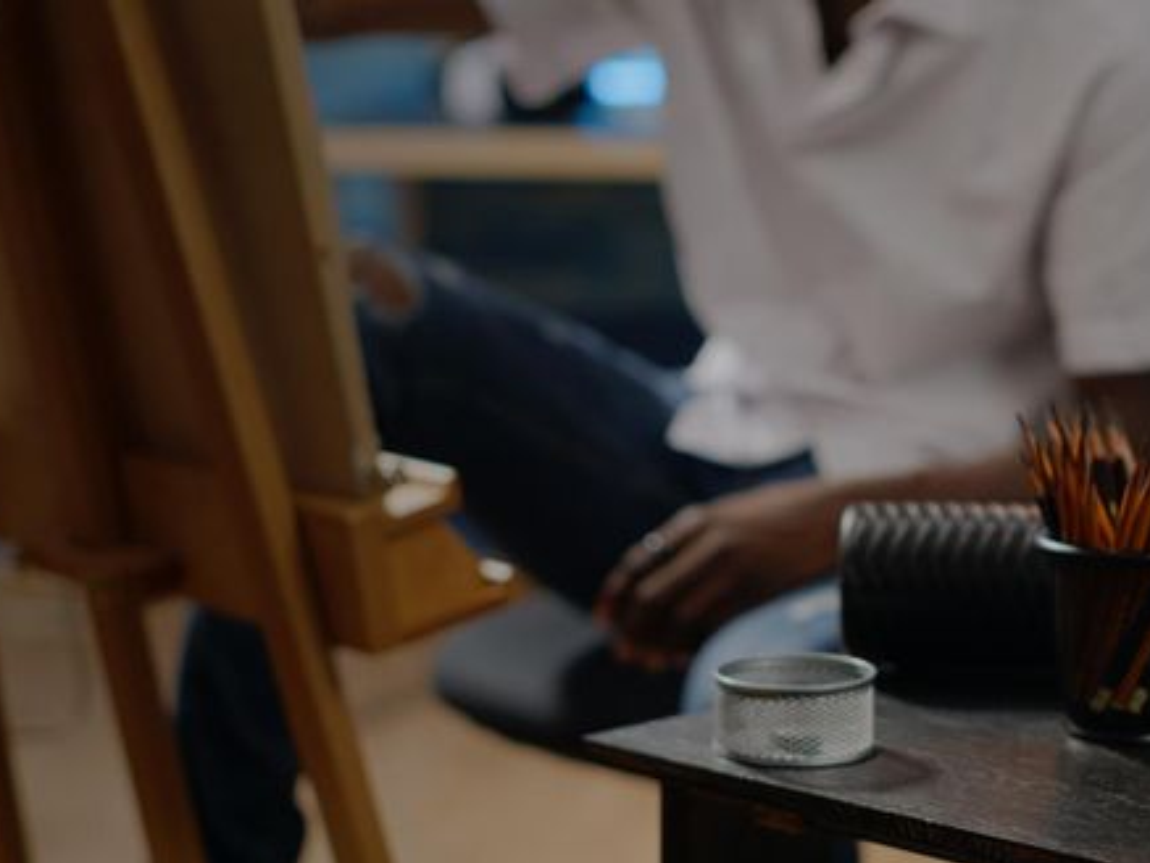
the small metal tin longest visible dimension	0.1 metres
camera depth of the small metal tin	2.2 metres
